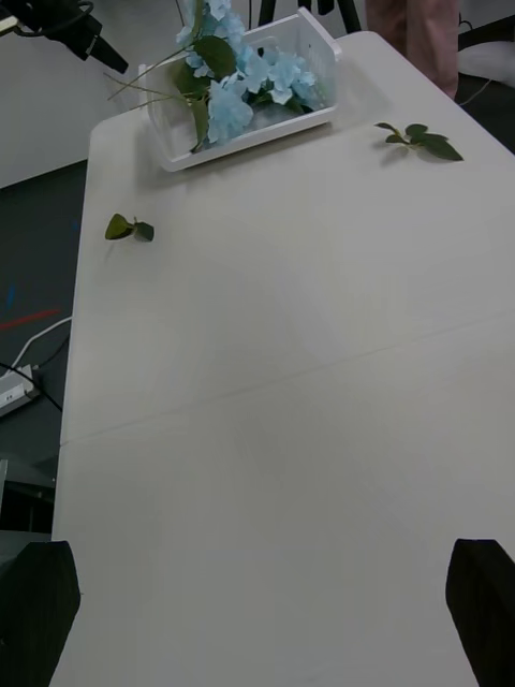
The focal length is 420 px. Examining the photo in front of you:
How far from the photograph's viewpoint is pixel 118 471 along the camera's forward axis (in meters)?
0.487

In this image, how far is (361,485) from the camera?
0.416 m

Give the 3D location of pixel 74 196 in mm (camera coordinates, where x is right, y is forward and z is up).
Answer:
(-1003, 2369, 837)

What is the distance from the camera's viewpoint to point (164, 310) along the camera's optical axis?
0.618 meters

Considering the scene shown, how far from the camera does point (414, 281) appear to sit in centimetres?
54.3

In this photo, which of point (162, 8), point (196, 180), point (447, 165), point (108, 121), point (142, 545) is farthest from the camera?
point (162, 8)

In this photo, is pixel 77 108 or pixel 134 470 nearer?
pixel 134 470

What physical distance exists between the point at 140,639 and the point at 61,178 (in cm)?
270.0

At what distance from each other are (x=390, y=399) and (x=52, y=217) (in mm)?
2357

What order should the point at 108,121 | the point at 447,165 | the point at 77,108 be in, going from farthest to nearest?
the point at 77,108, the point at 108,121, the point at 447,165

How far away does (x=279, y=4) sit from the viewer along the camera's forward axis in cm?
207.2

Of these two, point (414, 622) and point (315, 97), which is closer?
point (414, 622)

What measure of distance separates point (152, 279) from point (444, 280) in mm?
422

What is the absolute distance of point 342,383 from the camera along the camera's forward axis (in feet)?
1.589

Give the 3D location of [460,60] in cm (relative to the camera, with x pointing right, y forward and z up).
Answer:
(109.7, 219.0, 149.4)

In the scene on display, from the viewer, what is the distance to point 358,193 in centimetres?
66.7

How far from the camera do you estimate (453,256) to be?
1.813ft

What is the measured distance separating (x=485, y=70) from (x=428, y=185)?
82.09 inches

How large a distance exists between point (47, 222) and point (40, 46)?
826 mm

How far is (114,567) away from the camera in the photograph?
426 mm

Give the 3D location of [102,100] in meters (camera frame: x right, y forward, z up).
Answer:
(-0.810, 2.262, 1.326)

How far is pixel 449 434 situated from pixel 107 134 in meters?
0.991
